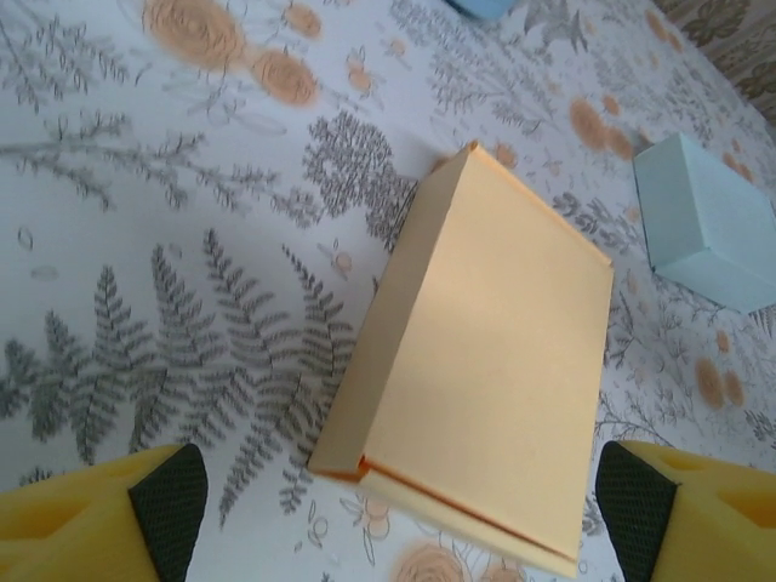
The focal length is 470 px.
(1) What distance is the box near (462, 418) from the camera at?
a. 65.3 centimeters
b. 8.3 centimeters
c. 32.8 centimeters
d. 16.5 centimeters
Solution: d. 16.5 centimeters
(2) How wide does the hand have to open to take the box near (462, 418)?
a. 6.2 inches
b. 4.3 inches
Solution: b. 4.3 inches
